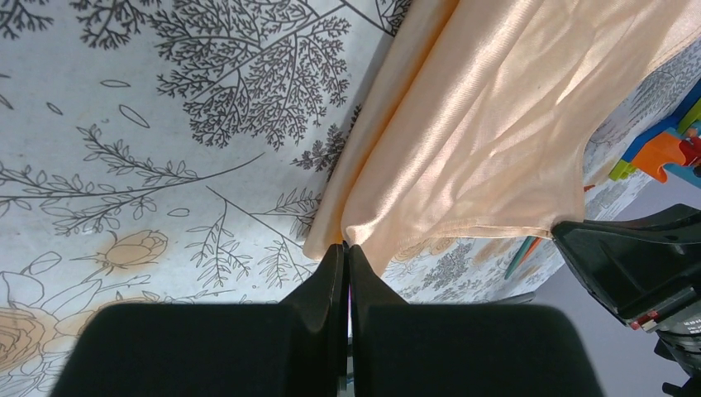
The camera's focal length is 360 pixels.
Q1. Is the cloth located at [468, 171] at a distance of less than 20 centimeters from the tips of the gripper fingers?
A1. yes

